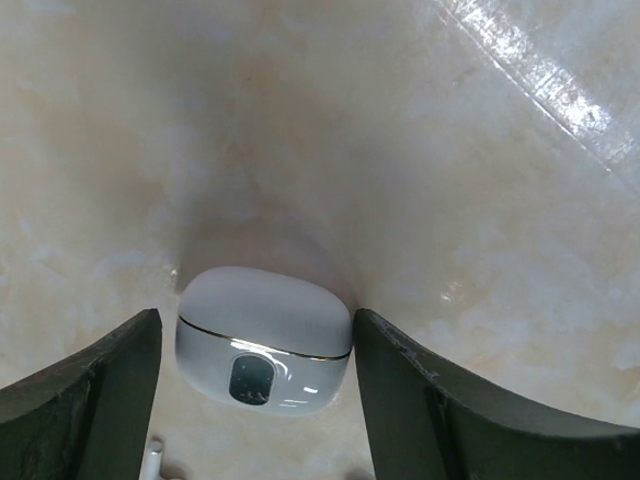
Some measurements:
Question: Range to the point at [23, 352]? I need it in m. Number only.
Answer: 0.171

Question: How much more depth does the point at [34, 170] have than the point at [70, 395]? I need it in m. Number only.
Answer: 0.067

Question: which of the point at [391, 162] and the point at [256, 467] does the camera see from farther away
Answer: point at [256, 467]

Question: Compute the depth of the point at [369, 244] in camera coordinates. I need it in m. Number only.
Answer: 0.145

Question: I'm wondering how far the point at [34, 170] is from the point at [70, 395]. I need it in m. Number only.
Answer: 0.096

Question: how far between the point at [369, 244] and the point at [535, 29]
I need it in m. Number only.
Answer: 0.068

